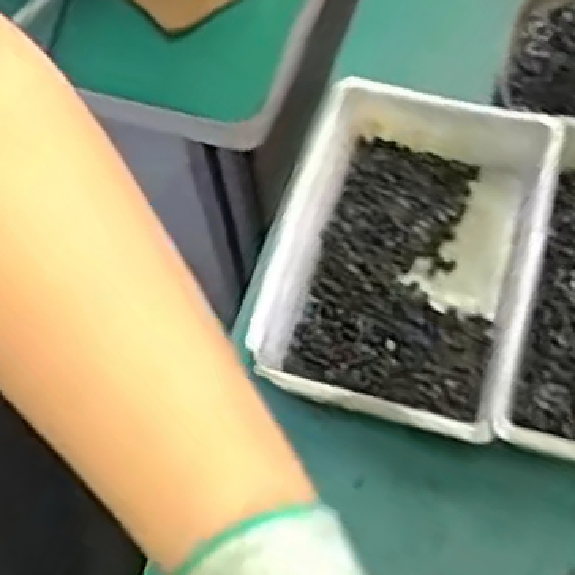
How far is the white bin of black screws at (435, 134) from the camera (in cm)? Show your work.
Edges: (436, 95), (363, 413)
Real size: about 18.9 cm
Apparent size = sqrt((436 - 363)^2 + (413 - 95)^2) = 326 px
Focal length: about 1030 px
Distance from the camera = focal length * real size / apparent size = 1030 * 18.9 / 326 = 59.7 cm
